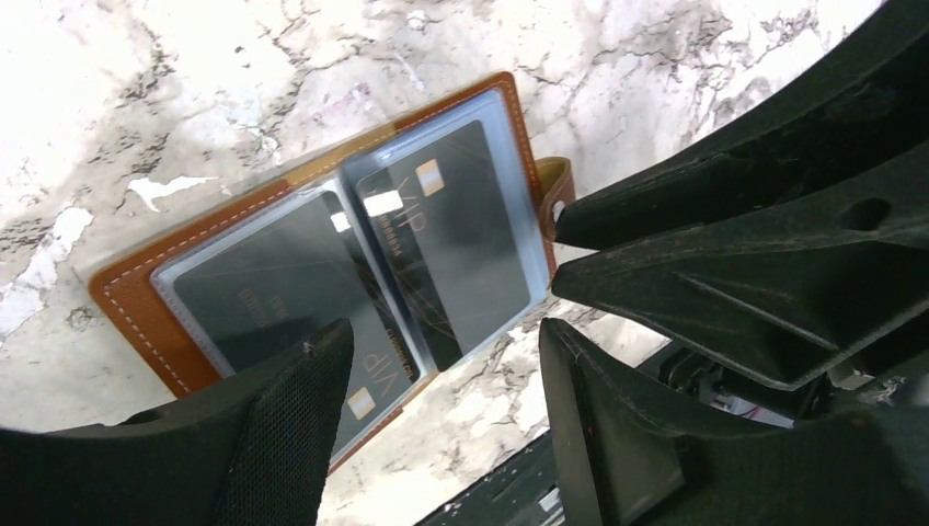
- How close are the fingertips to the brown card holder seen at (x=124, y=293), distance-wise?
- 8.7 centimetres
